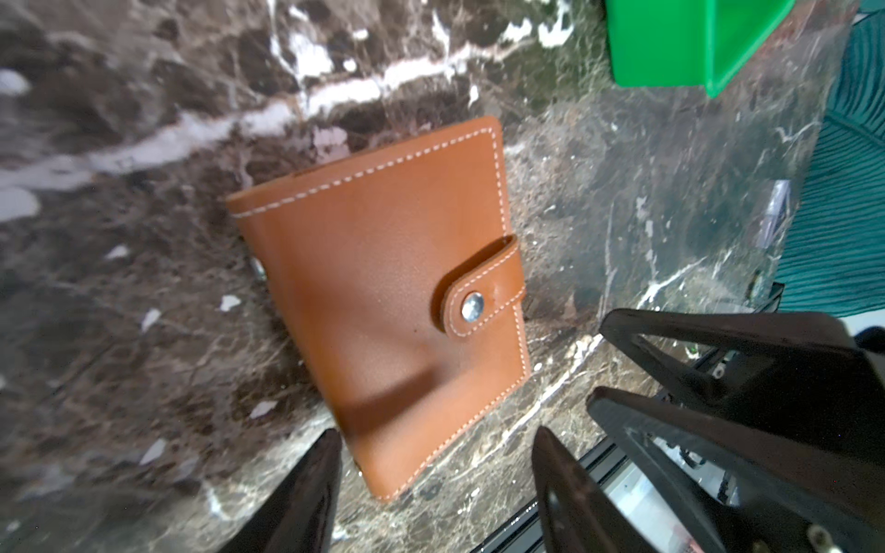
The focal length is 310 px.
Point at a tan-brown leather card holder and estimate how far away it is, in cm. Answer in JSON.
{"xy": [379, 235], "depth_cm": 8.3}
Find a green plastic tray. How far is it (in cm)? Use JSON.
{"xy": [680, 43], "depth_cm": 11.8}
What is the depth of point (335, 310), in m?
0.081
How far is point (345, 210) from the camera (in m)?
0.077
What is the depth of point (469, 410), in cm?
12.1
